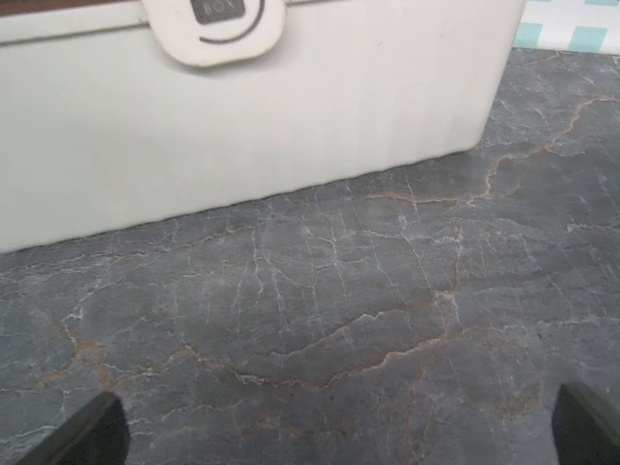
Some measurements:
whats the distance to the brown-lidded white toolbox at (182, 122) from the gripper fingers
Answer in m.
~0.15 meters
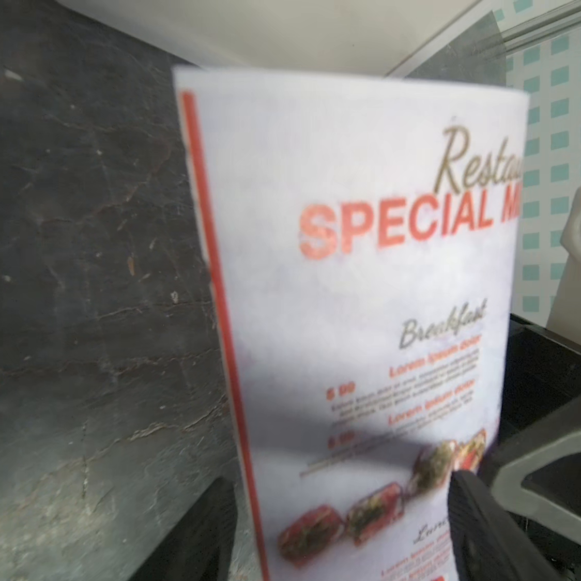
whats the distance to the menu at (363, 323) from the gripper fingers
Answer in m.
~0.05 meters
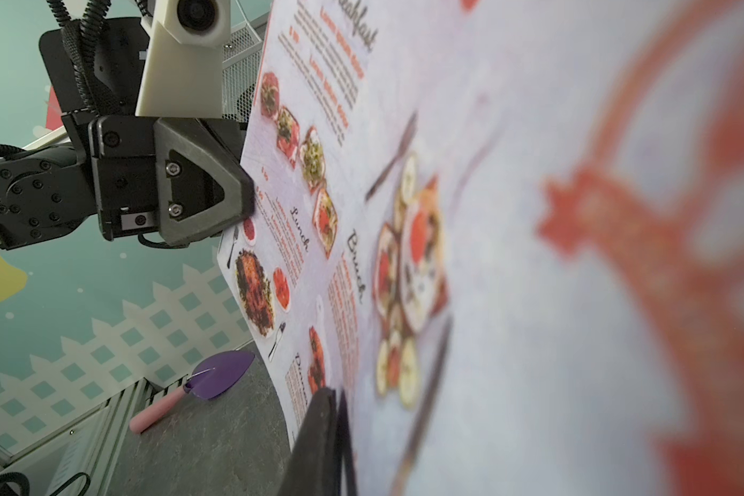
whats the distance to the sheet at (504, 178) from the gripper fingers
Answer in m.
~0.07 meters
